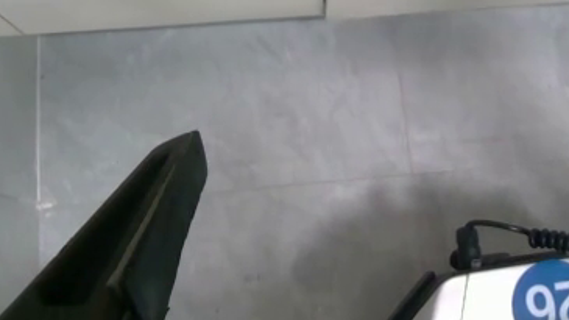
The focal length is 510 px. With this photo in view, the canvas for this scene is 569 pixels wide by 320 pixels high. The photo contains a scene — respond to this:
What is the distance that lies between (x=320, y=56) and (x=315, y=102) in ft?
0.251

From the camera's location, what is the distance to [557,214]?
0.758m

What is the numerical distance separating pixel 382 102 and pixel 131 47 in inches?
15.90

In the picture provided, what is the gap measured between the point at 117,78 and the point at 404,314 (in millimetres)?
563

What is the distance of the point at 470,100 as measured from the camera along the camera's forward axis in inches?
31.63

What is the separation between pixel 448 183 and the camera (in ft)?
2.551

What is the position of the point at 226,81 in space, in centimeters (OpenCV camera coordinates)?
(-8.6, -12.3, 82.5)

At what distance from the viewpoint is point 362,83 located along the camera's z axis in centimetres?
81.6

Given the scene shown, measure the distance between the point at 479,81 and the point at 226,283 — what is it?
51.3 centimetres

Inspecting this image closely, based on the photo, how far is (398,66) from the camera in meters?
0.819

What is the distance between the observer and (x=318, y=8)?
697 mm

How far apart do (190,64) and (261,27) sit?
4.99 inches

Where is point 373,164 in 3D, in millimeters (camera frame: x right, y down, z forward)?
(142, 7, 789)

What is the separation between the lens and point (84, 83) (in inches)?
32.75

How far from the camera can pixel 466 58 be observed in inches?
32.14

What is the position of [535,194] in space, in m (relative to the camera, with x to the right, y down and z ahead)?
(0.405, 0.055, 0.767)

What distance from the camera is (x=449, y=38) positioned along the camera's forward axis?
82.4cm

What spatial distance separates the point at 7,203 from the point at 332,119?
464 millimetres
